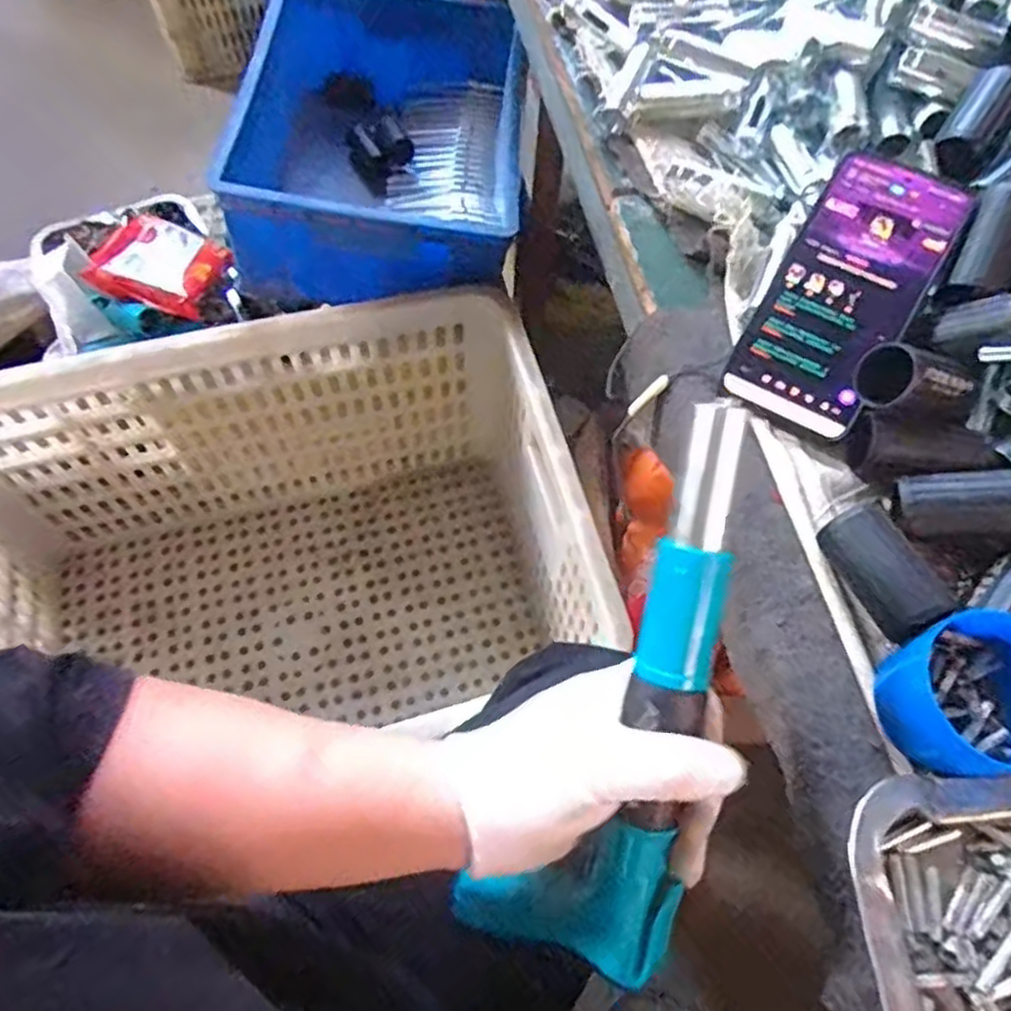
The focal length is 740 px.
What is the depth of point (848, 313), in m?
0.41
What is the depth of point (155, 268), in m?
0.77
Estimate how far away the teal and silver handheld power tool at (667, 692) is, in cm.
31.7
